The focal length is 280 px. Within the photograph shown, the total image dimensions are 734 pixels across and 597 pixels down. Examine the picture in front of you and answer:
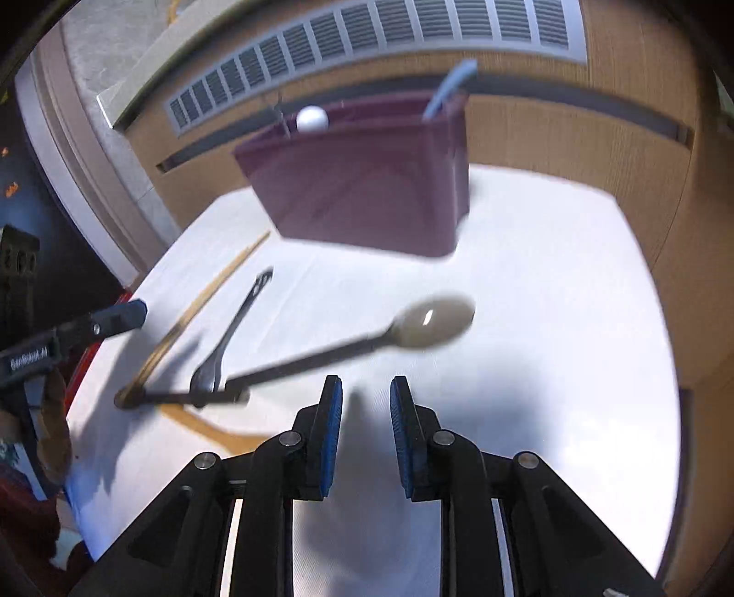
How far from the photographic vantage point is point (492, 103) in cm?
20.9

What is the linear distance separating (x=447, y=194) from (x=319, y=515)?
0.199 m

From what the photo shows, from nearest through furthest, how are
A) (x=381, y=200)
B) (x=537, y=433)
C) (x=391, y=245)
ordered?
(x=537, y=433)
(x=381, y=200)
(x=391, y=245)

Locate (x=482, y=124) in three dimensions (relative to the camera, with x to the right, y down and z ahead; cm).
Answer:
(12.5, -19.8, 23.2)

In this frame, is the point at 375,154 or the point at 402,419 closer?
the point at 402,419

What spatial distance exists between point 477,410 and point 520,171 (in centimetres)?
26.4

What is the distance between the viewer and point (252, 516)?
47 mm

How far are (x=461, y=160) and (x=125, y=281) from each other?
1.924 m

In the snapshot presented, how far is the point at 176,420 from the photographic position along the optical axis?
0.165m

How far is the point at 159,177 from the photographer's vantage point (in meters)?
0.466

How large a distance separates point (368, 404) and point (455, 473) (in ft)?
0.280

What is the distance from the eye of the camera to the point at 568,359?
126 millimetres

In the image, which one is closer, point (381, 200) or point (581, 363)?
point (581, 363)

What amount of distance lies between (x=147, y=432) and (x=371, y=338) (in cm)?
19.9

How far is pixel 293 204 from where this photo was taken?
0.749 feet

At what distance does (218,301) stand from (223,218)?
7.40 inches

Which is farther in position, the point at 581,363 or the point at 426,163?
the point at 426,163

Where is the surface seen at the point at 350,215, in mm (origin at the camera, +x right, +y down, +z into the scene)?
(-11, -74, 209)

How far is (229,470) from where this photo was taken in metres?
0.067

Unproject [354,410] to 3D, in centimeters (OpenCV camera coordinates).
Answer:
(-0.6, 5.3, 14.4)

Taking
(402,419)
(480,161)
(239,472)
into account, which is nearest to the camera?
(239,472)

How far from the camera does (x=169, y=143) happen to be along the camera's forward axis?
1.238 feet

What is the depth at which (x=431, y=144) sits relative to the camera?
0.137 m
